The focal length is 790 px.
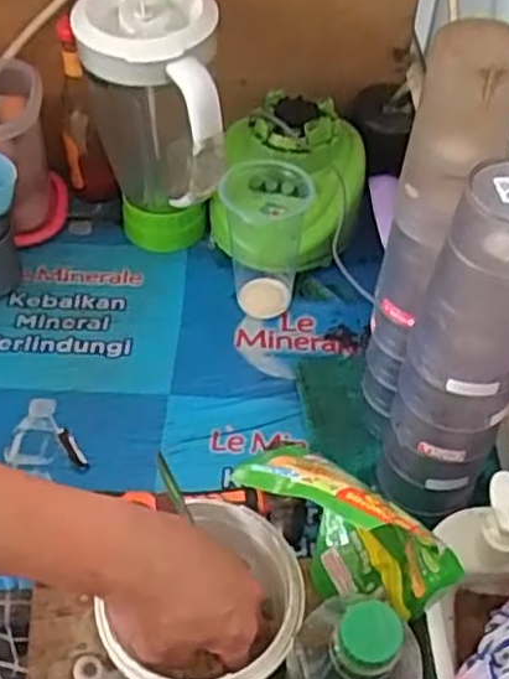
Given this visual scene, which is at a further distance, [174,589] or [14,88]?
[14,88]

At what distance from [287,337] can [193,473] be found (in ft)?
0.650

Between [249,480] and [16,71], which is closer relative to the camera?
[249,480]

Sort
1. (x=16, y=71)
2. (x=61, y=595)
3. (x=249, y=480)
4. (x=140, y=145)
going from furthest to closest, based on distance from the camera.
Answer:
(x=16, y=71) > (x=140, y=145) > (x=61, y=595) > (x=249, y=480)

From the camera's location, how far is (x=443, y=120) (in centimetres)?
52.7

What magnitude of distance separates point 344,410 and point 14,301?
382 millimetres

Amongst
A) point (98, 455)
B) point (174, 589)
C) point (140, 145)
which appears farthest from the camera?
point (140, 145)

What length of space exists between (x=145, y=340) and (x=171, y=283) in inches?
3.44

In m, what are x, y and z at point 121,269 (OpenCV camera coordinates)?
(-0.151, -0.078, 0.919)

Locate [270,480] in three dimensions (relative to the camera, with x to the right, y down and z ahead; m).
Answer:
(0.010, 0.088, 0.492)

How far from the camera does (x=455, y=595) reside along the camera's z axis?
1.936 ft

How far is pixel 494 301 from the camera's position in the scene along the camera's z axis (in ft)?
1.628

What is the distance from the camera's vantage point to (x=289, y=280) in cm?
88.7

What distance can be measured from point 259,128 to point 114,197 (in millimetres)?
212

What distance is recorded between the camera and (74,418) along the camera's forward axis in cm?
77.6

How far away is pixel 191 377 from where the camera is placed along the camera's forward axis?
815 mm

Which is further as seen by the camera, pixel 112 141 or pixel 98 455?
pixel 112 141

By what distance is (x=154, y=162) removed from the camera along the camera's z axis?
85.7 cm

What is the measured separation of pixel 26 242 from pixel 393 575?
23.07 inches

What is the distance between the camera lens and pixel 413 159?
56.7cm

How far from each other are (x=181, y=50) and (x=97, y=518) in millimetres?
500

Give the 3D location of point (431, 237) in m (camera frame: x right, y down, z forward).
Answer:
(0.126, -0.071, 0.574)

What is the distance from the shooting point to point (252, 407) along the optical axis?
781 mm
